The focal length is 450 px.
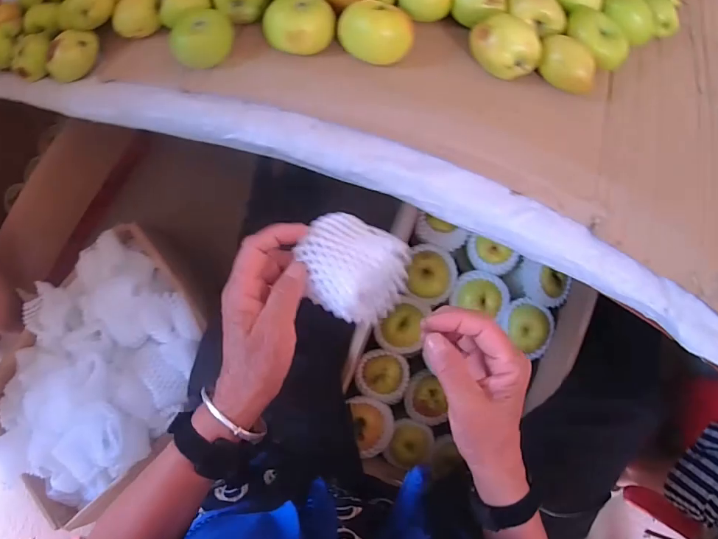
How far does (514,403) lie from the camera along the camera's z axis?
0.283 m

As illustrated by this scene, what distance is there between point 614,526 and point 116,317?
3.201 ft

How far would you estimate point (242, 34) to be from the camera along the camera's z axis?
426 mm

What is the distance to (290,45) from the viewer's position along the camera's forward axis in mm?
388

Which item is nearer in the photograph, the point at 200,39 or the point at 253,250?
the point at 253,250

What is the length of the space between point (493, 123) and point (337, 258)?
0.208m

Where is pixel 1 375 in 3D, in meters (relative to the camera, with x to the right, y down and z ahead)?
(-0.566, 0.145, 0.540)

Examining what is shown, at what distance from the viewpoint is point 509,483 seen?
28.3cm

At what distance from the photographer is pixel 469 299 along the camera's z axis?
63.8 centimetres

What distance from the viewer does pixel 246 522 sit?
290 mm

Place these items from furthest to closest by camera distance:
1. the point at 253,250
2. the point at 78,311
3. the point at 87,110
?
the point at 78,311, the point at 87,110, the point at 253,250

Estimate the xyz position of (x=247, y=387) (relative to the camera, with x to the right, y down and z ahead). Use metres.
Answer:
(-0.075, 0.079, 0.290)

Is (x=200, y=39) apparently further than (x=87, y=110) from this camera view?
No

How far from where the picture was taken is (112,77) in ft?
1.399

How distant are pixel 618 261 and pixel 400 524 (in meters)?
0.305

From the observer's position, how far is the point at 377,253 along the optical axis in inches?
12.88

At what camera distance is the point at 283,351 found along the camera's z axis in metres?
0.297

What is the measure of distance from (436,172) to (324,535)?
32.0cm

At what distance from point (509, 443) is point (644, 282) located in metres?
0.222

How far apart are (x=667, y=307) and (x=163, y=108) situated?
54.0 cm

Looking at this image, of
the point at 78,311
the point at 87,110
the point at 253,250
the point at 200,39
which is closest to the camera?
the point at 253,250

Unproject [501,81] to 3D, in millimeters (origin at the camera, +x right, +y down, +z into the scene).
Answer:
(141, -187, 402)

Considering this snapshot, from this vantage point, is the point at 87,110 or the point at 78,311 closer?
the point at 87,110
